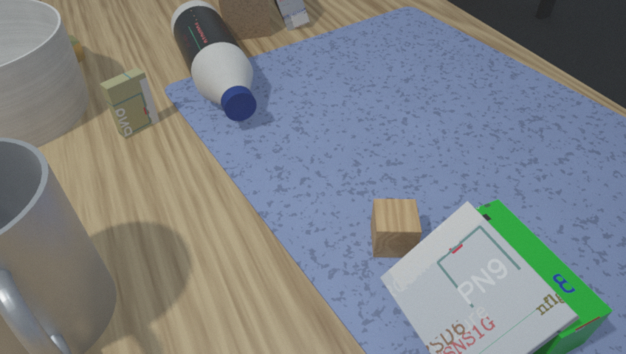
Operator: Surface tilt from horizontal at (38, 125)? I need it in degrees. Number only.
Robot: 86
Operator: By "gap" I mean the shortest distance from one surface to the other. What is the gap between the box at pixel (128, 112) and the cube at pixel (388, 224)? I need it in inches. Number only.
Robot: 9.3
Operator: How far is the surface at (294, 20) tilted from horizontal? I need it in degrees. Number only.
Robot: 90
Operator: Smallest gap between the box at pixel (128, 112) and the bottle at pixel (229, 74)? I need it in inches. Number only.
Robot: 1.6
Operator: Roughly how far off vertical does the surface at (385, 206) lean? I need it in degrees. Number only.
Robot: 90
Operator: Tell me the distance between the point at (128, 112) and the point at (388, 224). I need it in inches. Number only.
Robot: 10.2
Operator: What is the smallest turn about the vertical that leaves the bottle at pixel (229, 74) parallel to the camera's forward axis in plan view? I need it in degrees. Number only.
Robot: 23
